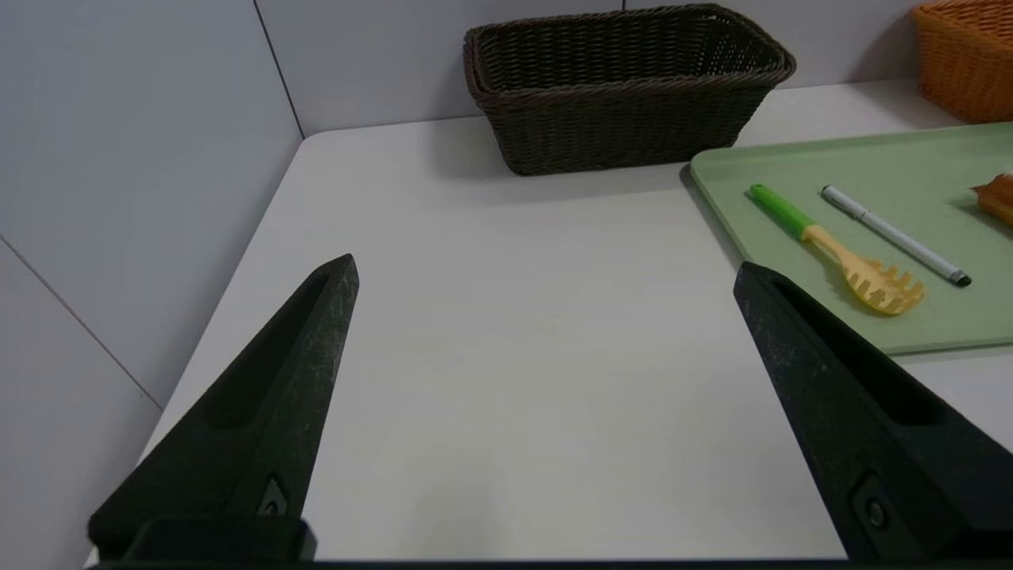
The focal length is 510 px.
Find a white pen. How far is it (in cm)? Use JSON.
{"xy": [845, 204], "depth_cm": 42.8}
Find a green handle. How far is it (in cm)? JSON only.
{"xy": [764, 196], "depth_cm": 43.8}
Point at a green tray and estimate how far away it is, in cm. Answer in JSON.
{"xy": [908, 172], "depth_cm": 46.2}
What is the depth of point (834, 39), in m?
0.596
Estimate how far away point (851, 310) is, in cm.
34.7
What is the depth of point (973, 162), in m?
0.466
